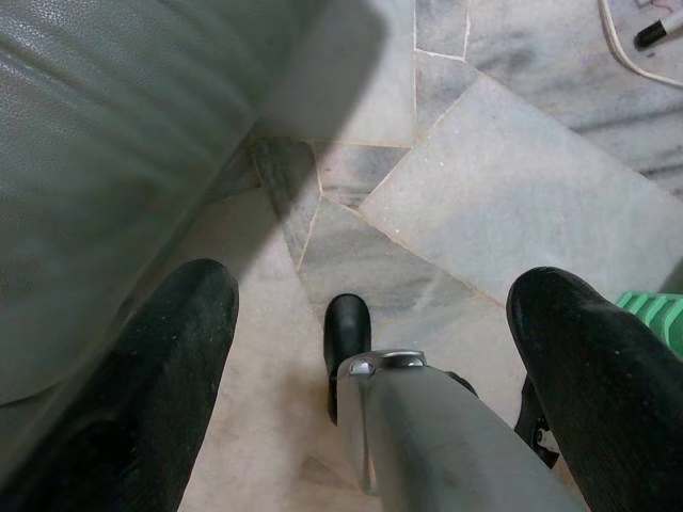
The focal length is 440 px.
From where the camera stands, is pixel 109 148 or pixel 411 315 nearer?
pixel 109 148

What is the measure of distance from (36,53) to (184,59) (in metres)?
0.070

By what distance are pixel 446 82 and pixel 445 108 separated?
0.040 metres

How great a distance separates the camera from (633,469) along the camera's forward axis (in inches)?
2.44

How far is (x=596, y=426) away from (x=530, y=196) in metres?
0.657

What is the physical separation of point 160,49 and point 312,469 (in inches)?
23.93

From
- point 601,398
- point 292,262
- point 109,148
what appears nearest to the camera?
point 601,398

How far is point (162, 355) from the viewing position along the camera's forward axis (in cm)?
6.7

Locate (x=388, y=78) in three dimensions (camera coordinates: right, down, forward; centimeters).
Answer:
(6.9, -27.3, 65.6)

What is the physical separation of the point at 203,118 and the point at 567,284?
0.817 ft

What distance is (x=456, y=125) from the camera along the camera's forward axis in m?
0.660

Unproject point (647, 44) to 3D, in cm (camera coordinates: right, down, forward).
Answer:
(47.2, -33.1, 66.6)

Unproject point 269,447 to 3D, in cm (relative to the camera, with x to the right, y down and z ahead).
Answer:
(-11.2, 28.8, 65.3)

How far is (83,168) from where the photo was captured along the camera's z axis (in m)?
0.237

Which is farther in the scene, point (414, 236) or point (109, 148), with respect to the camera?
point (414, 236)

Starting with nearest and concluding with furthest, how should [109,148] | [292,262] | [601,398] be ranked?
[601,398]
[109,148]
[292,262]

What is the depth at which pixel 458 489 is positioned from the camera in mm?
156

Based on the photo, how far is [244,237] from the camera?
25.59 inches

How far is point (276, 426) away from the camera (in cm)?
65.3

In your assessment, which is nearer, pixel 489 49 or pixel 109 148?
pixel 109 148

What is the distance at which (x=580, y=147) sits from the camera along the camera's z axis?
2.194 feet

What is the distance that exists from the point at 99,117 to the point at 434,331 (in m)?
0.540

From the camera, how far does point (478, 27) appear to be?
66.2 cm
